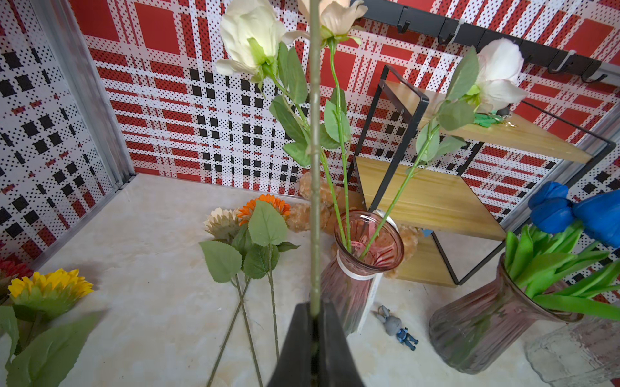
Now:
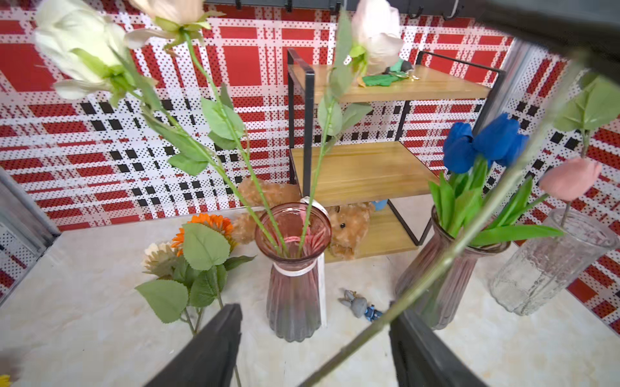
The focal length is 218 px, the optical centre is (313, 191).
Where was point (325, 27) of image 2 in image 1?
[424, 52]
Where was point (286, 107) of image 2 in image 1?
[361, 116]
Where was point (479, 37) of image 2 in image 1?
[576, 96]
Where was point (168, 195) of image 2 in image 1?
[231, 166]
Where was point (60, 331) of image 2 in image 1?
[132, 259]
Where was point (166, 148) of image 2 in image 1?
[243, 125]
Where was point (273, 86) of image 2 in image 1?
[356, 94]
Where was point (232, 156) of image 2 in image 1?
hidden
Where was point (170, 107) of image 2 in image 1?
[260, 91]
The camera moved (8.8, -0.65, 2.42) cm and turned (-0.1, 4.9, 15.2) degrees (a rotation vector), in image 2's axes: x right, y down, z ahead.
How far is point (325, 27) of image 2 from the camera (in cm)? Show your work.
In image 1: (424, 52)
Lens distortion: small, but non-square pixels can throw off triangulation
Depth by eye ≈ 44.5 cm
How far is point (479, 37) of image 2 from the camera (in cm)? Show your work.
In image 1: (576, 96)
Lens distortion: small, but non-square pixels can throw off triangulation
Depth by eye ≈ 52.6 cm
